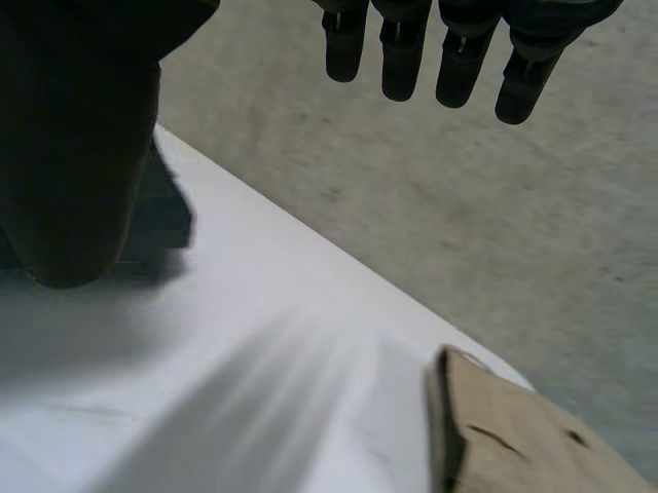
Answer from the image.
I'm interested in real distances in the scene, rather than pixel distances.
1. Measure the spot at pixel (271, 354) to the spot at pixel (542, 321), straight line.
488 mm
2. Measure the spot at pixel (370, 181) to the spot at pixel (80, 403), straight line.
516 mm
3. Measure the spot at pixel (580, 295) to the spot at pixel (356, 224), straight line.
363 mm
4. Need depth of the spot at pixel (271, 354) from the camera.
352 mm
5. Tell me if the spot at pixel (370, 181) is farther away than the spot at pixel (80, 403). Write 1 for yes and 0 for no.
1
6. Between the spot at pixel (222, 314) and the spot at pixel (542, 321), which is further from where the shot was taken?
the spot at pixel (542, 321)
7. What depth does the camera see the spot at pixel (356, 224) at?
682 mm
